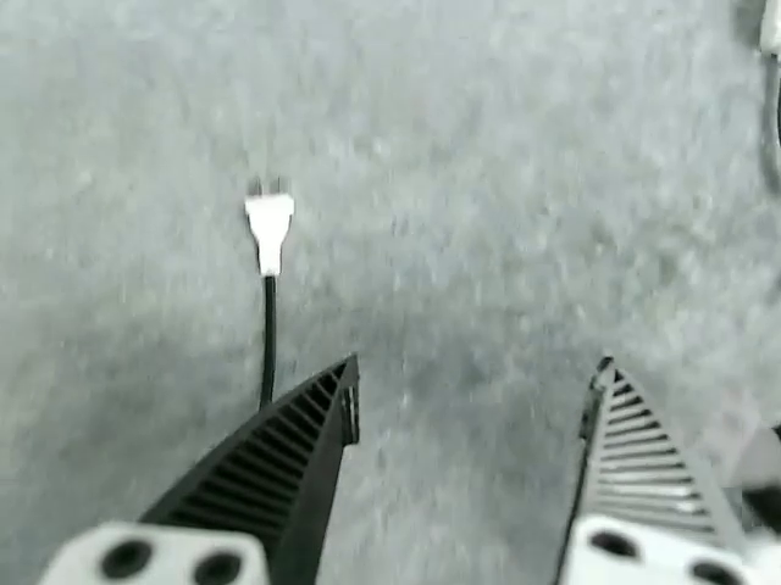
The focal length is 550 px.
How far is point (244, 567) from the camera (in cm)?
7.0
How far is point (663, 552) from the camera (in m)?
0.07
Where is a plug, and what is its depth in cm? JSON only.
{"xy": [270, 210], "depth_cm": 28.4}
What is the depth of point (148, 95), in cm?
33.0
